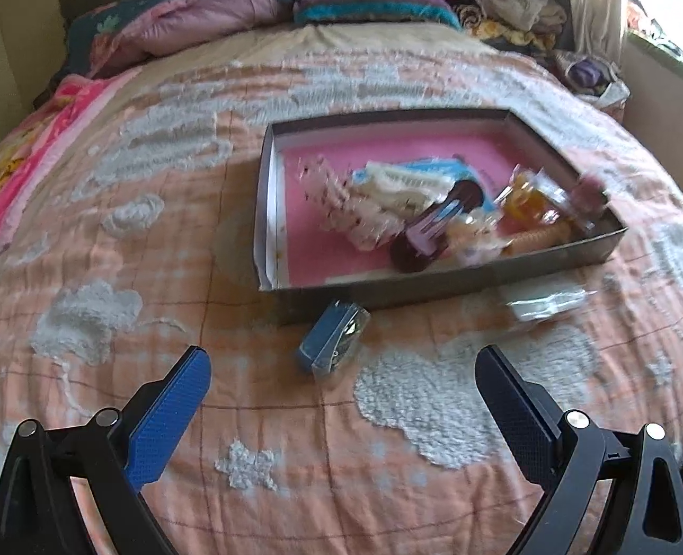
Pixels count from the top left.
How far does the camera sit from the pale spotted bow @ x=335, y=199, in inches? 8.6 in.
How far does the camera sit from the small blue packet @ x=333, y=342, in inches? 6.8 in.
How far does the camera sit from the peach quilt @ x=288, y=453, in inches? 6.5 in.
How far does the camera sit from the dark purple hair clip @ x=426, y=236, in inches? 8.8 in.
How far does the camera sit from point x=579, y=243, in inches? 7.6 in.
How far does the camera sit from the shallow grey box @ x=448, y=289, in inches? 8.1 in.
